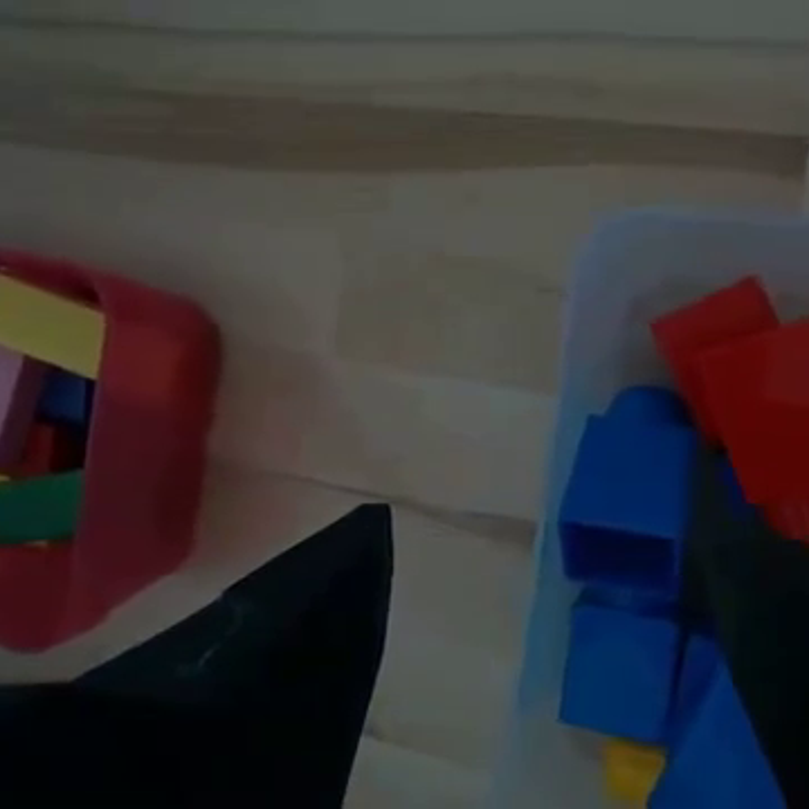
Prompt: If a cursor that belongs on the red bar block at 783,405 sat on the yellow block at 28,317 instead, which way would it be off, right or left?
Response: left

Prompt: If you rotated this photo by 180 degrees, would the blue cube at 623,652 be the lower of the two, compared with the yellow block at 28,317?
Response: no

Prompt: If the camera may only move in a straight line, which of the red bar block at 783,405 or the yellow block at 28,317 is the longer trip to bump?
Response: the yellow block

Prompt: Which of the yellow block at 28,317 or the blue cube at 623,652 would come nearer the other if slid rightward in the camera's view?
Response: the yellow block

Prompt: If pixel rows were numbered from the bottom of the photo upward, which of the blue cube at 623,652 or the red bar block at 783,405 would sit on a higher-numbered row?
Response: the red bar block

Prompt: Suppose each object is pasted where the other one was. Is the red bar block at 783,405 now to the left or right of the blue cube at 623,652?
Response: left

